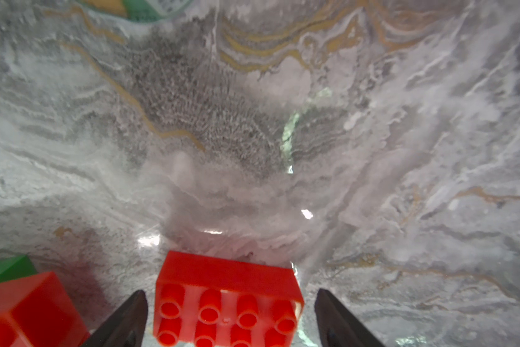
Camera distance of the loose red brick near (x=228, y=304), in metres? 0.089
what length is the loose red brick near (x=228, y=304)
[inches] 2.4
